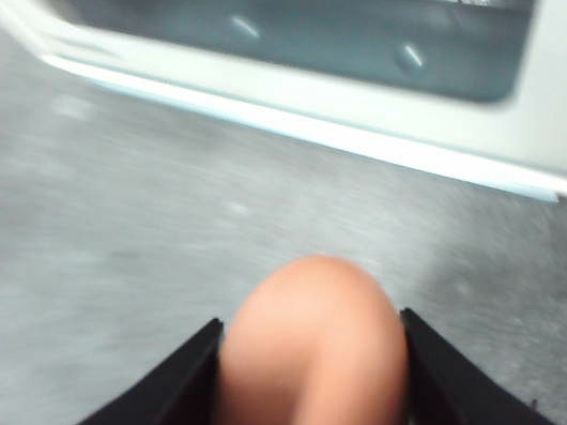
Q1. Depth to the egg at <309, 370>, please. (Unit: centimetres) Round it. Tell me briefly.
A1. That's 9 centimeters.

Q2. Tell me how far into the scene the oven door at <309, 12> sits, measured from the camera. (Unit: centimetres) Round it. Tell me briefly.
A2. Maybe 28 centimeters.

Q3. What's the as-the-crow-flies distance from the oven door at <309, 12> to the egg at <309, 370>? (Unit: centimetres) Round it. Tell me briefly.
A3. Just about 24 centimeters.

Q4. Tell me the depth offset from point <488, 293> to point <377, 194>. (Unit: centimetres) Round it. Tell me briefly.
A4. By about 3 centimeters.

